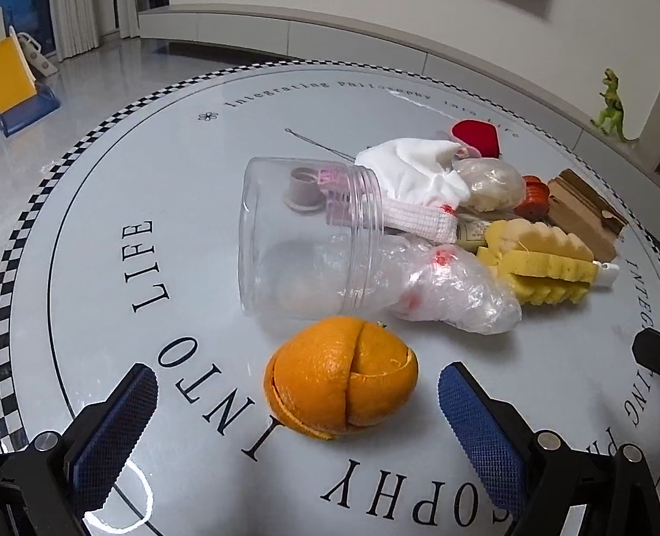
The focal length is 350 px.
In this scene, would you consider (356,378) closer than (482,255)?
Yes

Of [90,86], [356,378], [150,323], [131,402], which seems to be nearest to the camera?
[131,402]

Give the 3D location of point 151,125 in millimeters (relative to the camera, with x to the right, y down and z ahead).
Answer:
(-197, -164, 330)

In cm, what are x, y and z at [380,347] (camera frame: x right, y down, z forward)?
(1.9, 2.9, 12.5)

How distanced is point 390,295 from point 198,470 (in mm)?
126

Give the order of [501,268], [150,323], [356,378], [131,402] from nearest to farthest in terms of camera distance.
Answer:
[131,402], [356,378], [150,323], [501,268]

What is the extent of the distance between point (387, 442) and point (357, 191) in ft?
0.40

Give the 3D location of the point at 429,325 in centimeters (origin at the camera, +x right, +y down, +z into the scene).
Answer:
(6.2, 3.5, 20.6)

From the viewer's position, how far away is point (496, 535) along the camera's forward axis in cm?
12.2

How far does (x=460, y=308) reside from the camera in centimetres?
16.9

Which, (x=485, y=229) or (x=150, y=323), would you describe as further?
(x=485, y=229)

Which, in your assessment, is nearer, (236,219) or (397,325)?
(397,325)

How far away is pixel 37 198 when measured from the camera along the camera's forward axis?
23.1 cm

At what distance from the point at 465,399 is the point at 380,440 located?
7.9 centimetres

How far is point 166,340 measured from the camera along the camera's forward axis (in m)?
0.17

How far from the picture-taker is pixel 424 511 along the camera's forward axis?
0.13 m

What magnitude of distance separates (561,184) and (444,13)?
1.37 m

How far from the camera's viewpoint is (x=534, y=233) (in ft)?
0.63

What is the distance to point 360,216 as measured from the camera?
0.516 ft

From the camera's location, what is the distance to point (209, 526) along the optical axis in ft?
0.37

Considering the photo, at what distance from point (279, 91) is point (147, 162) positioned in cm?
22.3

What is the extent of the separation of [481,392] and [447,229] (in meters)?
0.13

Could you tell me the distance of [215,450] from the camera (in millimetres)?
138
